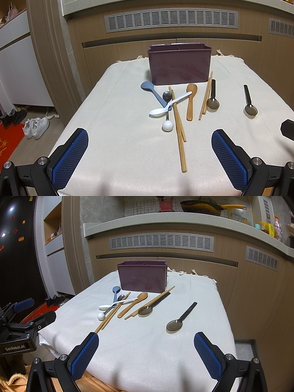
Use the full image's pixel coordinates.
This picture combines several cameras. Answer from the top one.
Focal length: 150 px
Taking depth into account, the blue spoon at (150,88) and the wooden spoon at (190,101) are 123 mm apart.
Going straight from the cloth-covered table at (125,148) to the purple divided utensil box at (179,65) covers 265 mm.
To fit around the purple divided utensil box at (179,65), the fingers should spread 176 mm.
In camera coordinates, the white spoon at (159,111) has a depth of 318 mm.
